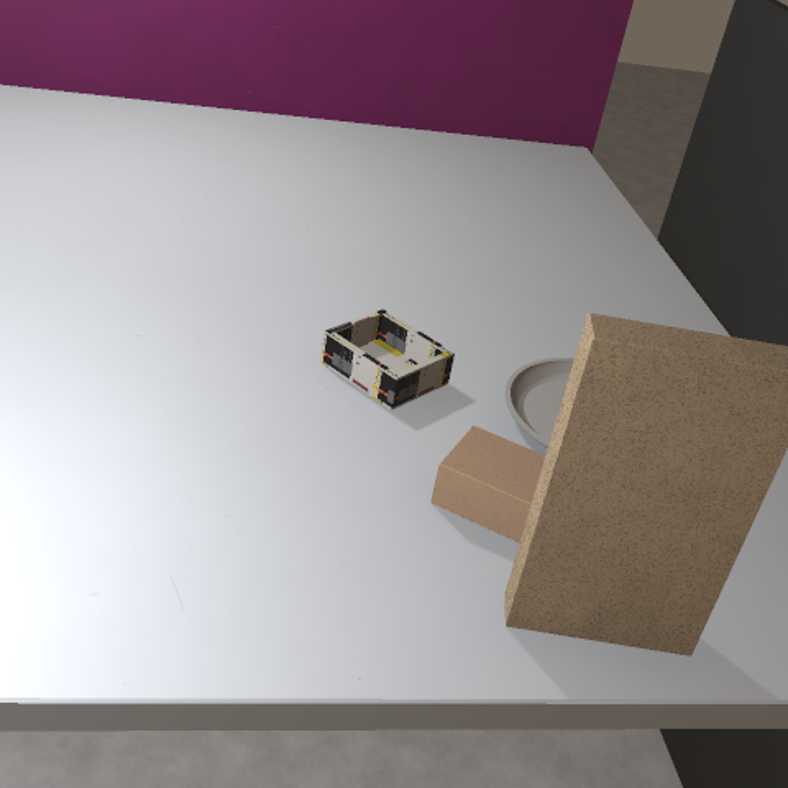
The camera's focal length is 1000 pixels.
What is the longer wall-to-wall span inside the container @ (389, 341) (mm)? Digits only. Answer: 82
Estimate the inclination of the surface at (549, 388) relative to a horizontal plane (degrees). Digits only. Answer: 2
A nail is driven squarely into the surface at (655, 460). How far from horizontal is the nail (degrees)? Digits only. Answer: 0
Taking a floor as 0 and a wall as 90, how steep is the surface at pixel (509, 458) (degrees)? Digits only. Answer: 0
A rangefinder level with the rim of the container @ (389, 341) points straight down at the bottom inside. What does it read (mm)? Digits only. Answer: 29
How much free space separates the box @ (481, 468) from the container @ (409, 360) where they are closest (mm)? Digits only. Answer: 89
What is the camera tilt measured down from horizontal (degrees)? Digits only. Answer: 33
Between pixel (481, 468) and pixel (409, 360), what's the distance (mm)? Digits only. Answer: 211
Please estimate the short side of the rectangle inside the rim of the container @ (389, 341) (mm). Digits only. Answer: 66
